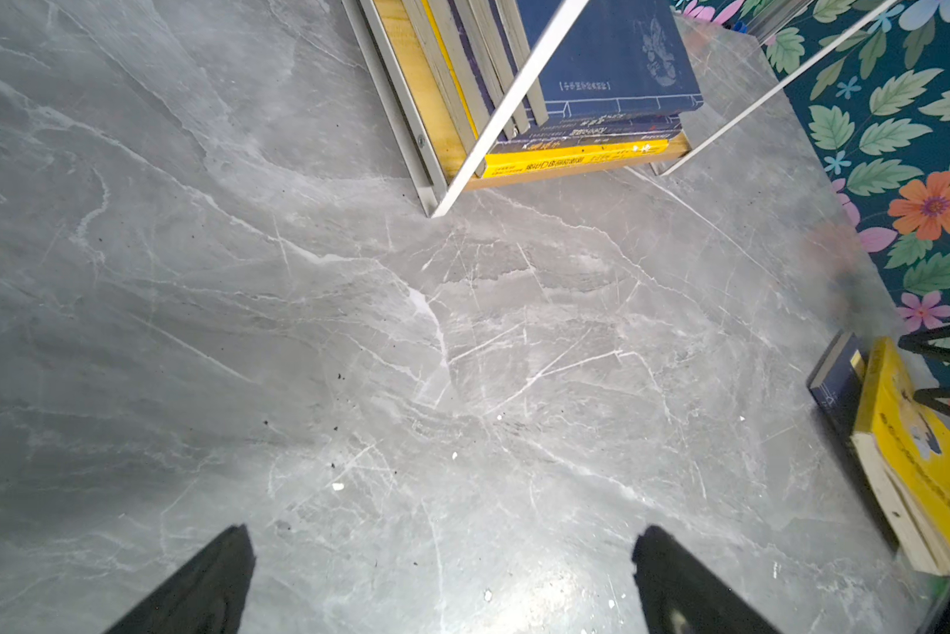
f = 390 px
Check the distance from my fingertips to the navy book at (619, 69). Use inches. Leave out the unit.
11.7
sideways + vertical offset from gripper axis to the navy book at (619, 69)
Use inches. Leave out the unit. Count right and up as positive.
4.8, 4.5
